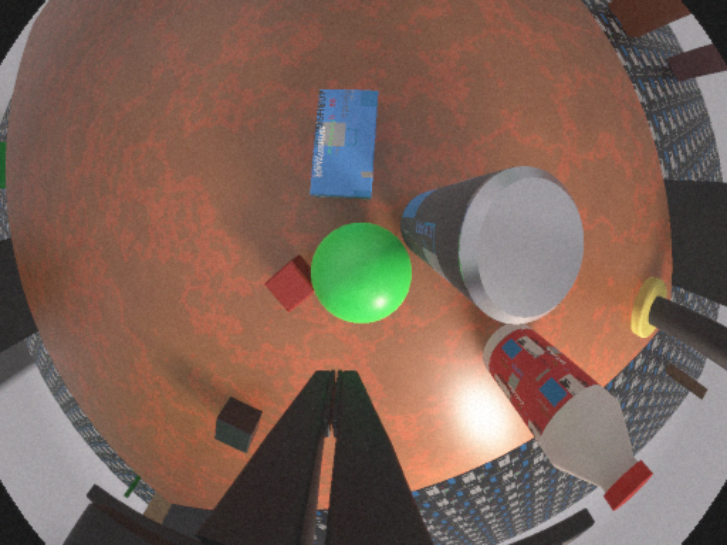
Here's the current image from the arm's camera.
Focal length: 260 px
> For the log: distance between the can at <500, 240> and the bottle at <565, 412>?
approximately 13.2 centimetres
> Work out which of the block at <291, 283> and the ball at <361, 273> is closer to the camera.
the ball
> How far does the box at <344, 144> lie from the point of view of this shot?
approximately 16.0 centimetres
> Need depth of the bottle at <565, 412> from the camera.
approximately 10.8 centimetres
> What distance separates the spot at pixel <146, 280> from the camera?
approximately 20.9 centimetres
